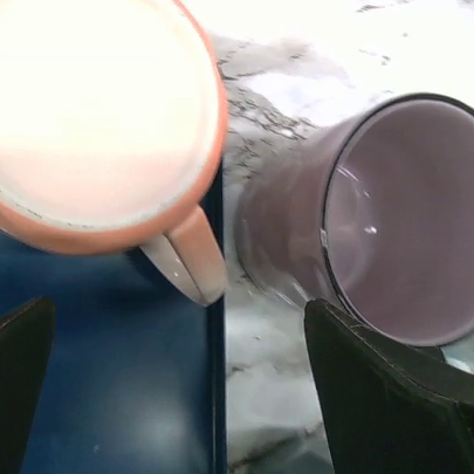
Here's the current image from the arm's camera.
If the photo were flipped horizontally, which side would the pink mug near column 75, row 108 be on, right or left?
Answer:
Right.
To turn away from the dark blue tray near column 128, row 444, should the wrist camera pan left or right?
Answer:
Right.
